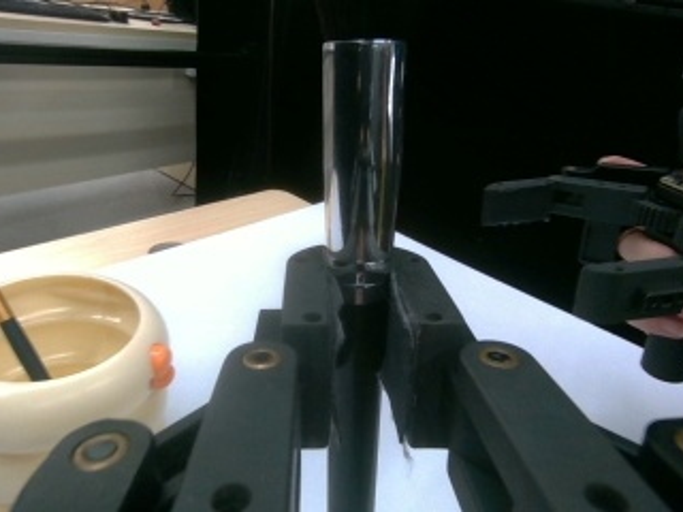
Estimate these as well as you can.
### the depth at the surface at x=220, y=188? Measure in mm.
1512mm, roughly.

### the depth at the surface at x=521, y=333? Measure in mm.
456mm, roughly.

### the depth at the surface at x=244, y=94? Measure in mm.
1383mm, roughly.

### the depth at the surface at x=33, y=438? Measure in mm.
170mm, roughly.

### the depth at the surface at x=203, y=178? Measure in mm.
1451mm, roughly.

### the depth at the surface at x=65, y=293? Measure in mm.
233mm, roughly.

